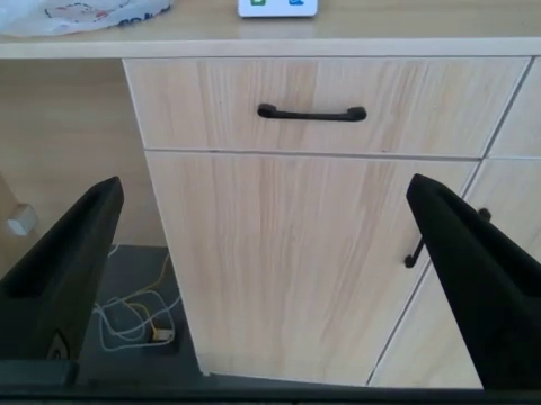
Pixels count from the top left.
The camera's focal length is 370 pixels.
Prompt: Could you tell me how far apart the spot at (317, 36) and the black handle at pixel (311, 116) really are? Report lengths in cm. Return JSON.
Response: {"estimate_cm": 8.4}

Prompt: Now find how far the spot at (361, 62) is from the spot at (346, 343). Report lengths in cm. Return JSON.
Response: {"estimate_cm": 62.1}

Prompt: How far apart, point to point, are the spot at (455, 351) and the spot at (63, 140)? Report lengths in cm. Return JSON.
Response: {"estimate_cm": 111.4}

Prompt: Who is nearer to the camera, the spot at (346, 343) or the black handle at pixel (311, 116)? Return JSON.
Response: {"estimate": "black handle at pixel (311, 116)"}

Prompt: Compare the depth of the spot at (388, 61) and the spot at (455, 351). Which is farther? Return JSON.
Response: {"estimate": "spot at (455, 351)"}

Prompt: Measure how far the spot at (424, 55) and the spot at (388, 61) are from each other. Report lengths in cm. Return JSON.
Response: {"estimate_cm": 3.5}

